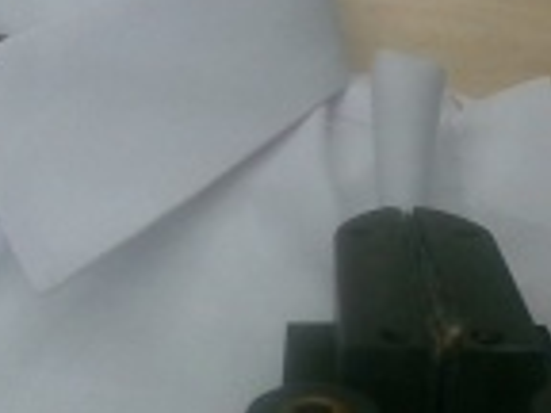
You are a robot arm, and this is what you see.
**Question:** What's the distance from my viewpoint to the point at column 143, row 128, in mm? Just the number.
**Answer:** 167

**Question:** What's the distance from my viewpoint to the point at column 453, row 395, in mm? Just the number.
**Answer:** 80

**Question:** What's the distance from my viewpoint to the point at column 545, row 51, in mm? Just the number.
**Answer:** 207

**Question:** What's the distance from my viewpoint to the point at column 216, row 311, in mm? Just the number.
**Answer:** 168

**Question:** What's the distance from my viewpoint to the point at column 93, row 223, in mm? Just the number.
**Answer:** 158

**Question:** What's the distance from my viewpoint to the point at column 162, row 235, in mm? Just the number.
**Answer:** 172

